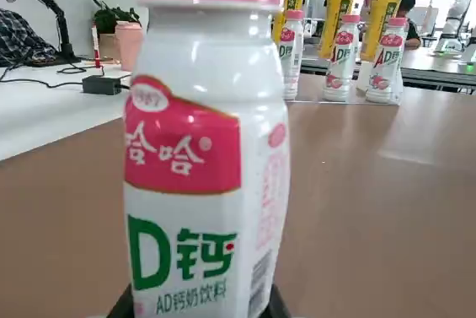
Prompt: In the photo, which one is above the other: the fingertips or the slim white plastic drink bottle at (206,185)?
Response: the slim white plastic drink bottle at (206,185)

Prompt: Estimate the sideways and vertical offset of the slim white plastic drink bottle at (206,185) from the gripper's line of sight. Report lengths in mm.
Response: 6 to the right and 61 up

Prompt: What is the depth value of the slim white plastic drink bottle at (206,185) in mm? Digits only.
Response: 82

